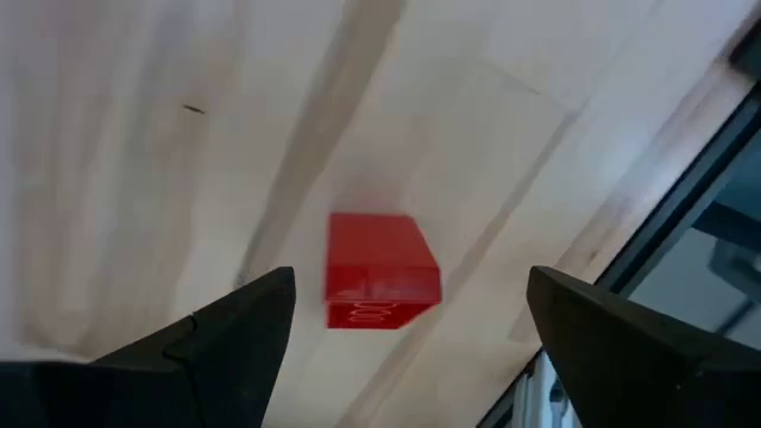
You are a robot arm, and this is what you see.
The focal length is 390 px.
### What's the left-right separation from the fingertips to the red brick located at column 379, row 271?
From here, 0.4 inches left.

